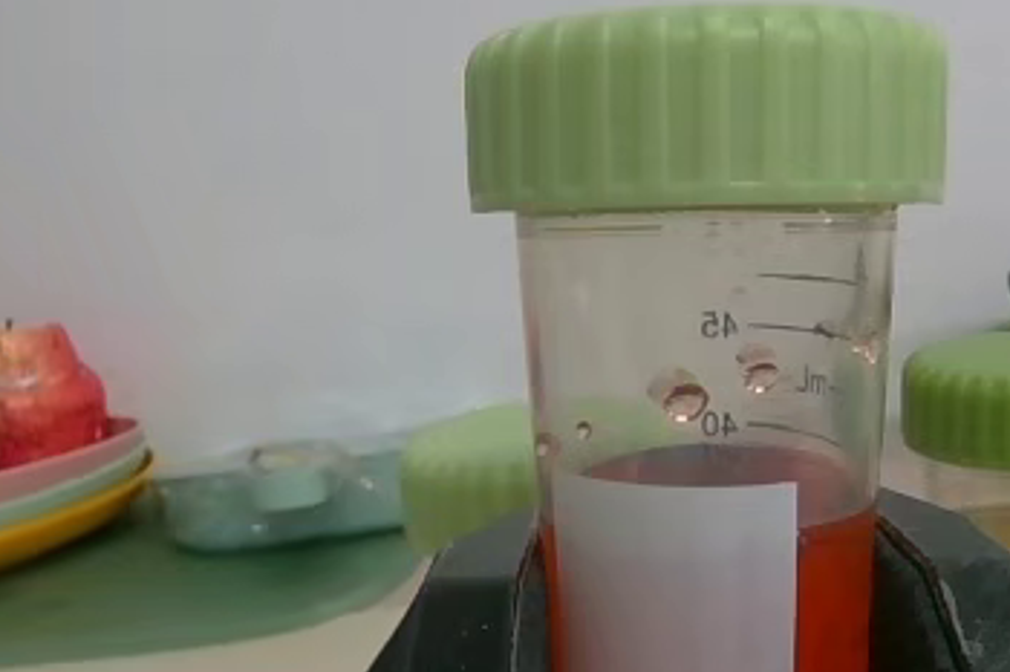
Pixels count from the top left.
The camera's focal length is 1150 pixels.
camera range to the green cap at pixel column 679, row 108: 71 millimetres
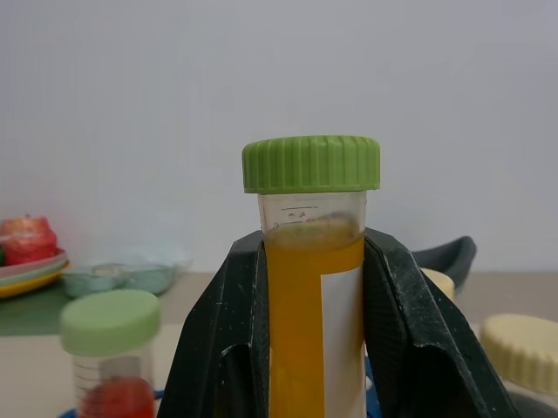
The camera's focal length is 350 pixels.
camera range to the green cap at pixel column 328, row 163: 70 millimetres
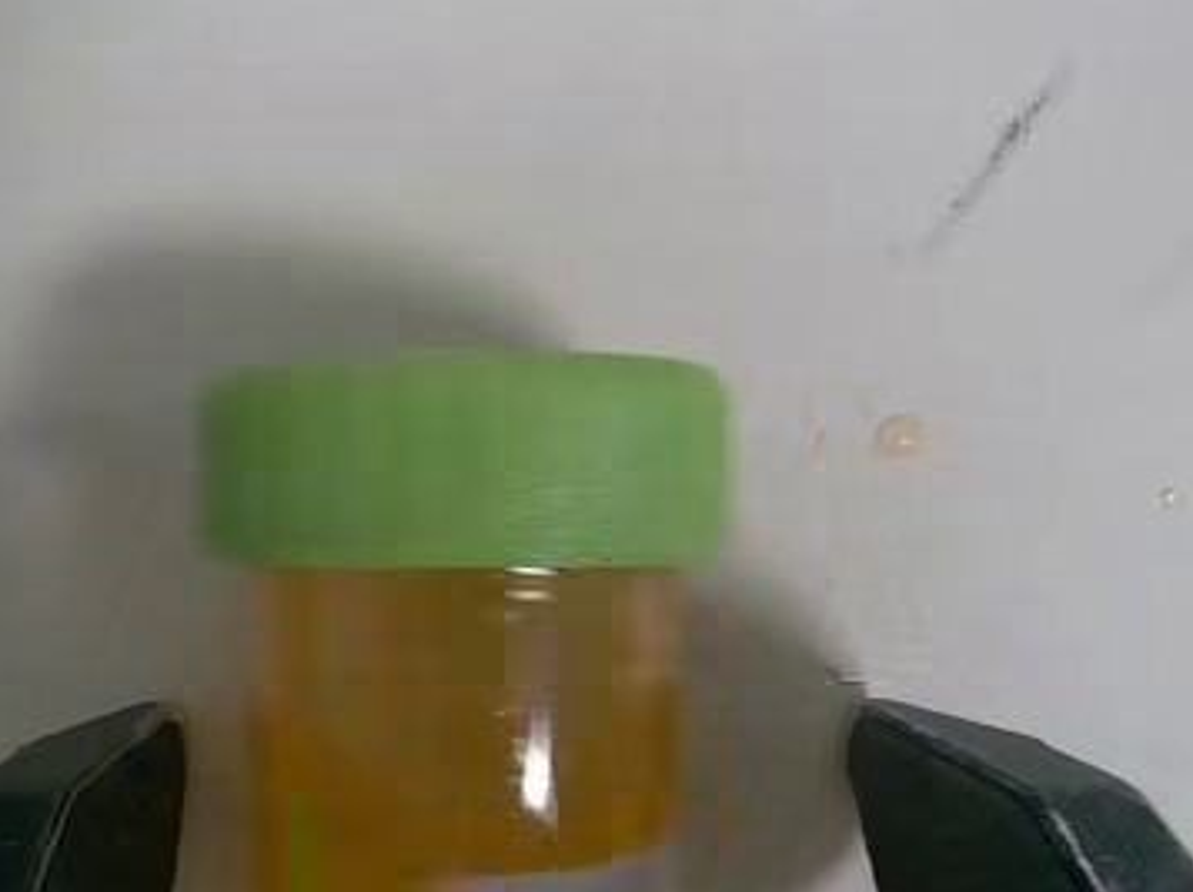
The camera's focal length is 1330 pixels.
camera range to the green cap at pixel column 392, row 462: 78 millimetres
